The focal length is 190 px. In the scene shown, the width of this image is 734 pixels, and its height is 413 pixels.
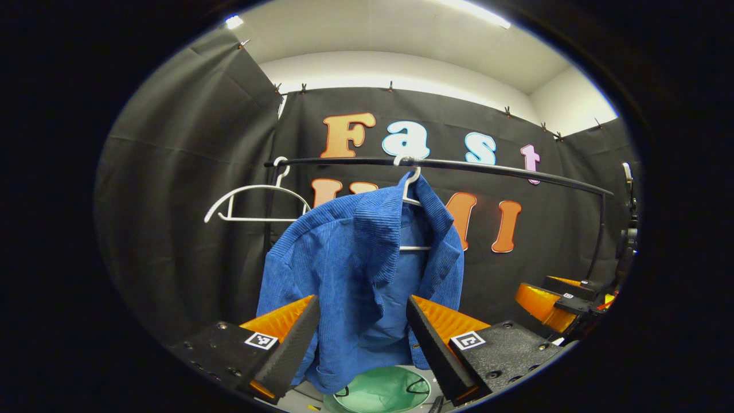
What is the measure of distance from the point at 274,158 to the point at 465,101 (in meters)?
1.16

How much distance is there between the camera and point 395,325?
1.104 ft

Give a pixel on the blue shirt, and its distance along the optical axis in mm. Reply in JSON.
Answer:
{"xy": [367, 276], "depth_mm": 274}

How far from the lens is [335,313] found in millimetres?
241

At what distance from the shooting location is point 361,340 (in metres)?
0.35

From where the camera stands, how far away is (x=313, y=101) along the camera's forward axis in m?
0.89

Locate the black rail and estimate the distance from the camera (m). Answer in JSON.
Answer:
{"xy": [459, 167], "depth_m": 0.283}

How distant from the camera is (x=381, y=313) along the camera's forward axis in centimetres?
27.4

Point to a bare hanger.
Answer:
(252, 197)

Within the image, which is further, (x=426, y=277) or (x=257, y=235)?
(x=257, y=235)

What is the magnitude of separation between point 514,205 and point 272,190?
1050mm

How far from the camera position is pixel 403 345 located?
0.38 m

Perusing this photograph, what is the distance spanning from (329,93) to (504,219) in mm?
1272

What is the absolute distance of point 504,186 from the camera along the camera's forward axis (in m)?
0.73

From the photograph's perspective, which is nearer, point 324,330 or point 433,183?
point 324,330

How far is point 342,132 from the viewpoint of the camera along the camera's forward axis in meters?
0.85

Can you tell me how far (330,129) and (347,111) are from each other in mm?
154

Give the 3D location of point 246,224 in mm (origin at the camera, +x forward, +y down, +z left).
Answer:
(734, 80, 571)

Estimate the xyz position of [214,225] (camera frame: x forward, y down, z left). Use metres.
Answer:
(0.535, 0.072, 0.603)

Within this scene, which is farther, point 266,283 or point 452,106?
point 452,106
